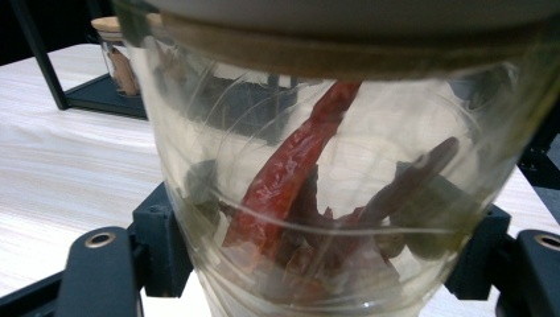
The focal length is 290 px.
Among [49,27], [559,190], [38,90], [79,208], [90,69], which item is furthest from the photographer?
[49,27]

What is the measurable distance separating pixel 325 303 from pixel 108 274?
46mm

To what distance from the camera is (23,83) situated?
1.485ft

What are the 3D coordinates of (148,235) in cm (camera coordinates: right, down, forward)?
(-3.2, 1.9, 7.1)

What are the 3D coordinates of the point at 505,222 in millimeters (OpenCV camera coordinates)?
(56, 16, 71)

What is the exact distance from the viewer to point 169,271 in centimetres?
7.2

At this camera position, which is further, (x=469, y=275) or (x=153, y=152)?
(x=153, y=152)

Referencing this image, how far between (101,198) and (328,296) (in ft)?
0.806

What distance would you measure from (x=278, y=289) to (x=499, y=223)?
5.7cm

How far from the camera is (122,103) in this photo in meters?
0.362

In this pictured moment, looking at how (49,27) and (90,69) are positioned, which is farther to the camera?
(49,27)

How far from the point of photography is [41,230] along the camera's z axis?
0.714ft

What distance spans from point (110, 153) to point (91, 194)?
64mm

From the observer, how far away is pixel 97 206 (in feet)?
0.783

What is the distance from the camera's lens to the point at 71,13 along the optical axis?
1396mm

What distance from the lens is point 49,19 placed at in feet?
4.242

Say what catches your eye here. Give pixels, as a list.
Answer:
- jar [330, 198]

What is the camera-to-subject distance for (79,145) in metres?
0.312
